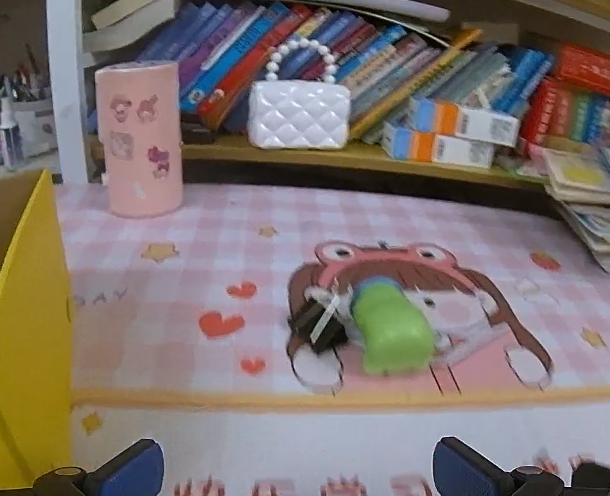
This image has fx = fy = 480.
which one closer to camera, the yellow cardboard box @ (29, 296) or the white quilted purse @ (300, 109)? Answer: The yellow cardboard box
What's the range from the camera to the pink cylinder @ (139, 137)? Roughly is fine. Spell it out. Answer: Eighteen inches
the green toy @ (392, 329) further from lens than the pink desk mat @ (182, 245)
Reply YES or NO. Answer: NO
